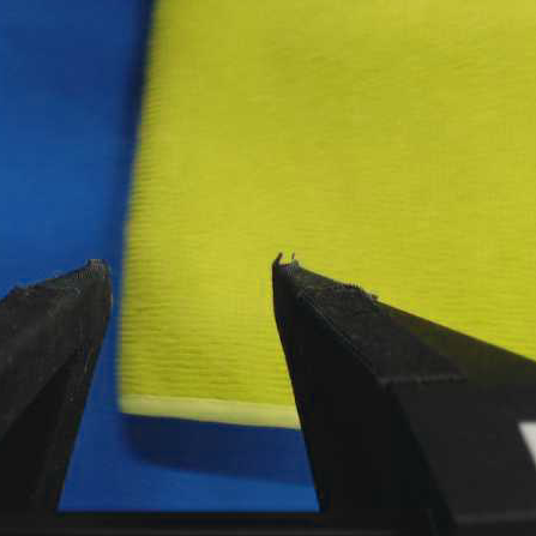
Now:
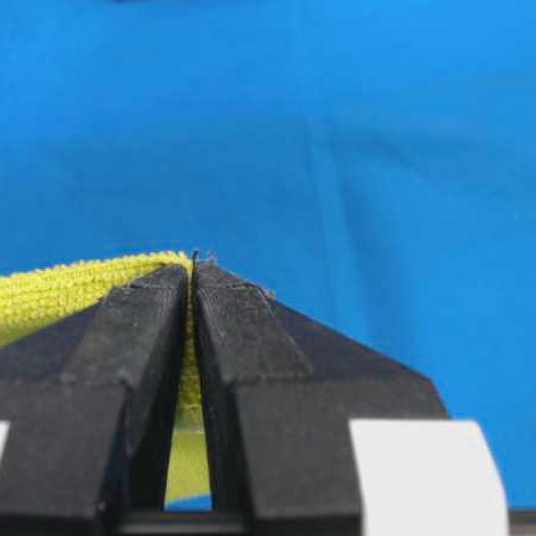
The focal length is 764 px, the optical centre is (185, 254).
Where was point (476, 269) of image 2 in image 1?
out of view
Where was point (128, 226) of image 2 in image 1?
out of view
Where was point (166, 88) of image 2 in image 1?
out of view
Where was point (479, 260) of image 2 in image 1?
out of view
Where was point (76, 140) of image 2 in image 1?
out of view
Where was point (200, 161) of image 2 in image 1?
out of view
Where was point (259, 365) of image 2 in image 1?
on the gripper
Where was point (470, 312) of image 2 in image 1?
out of view
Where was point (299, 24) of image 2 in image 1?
out of view
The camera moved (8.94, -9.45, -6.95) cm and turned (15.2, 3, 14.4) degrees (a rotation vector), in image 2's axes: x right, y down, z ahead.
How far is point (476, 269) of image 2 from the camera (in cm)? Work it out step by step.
Match in image 1: out of view, so can't triangulate
Estimated depth ≈ 30.4 cm
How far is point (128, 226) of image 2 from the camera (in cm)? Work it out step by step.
Match in image 1: out of view, so can't triangulate
Estimated depth ≈ 33.1 cm
